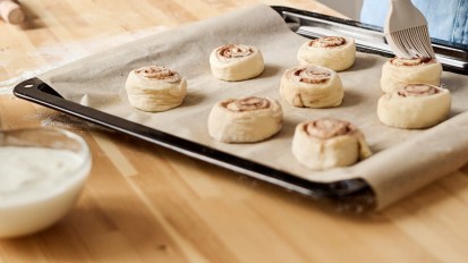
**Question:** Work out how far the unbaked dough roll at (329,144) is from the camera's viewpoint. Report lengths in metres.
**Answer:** Maybe 1.176 m.

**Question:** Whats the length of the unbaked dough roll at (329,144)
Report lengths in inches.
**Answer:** I make the unbaked dough roll at (329,144) about 2.4 in.

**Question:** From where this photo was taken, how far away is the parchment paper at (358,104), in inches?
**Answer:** 52.2 in.

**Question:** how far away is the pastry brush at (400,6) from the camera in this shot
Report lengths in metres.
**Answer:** 1.388 m, roughly.

